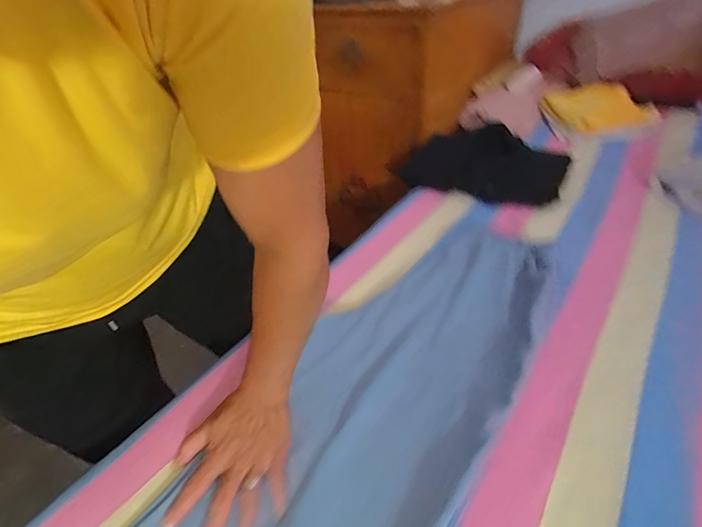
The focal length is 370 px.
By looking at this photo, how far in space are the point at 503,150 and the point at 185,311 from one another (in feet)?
2.537

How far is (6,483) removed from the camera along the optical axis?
88.9 cm

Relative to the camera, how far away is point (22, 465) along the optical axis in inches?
36.22

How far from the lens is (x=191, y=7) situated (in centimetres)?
14.3

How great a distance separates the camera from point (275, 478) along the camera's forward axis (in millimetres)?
370

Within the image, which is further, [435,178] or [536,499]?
[435,178]

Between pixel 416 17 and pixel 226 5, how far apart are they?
75.1 cm

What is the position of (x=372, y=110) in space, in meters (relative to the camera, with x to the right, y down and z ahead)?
(0.054, -0.393, 0.947)

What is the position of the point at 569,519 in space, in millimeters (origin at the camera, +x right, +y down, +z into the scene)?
(234, 275, 395)

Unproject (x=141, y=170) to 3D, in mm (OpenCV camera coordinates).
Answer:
(-117, -52, 206)

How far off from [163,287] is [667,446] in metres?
0.646

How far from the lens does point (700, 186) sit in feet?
2.226

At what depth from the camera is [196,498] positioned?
358mm

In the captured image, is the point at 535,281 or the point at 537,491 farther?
the point at 535,281

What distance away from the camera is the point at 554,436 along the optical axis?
42.4cm

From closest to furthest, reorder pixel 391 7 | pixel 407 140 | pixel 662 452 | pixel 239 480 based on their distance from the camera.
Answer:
pixel 239 480, pixel 662 452, pixel 391 7, pixel 407 140

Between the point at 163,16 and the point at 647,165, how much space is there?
92.1 centimetres

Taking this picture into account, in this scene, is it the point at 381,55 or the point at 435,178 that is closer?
the point at 381,55

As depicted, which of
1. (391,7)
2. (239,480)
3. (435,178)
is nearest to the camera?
(239,480)

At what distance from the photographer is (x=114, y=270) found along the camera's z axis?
325 millimetres

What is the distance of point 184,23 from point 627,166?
0.915 metres

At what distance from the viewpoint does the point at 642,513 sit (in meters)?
0.406

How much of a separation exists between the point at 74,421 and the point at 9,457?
0.757 m
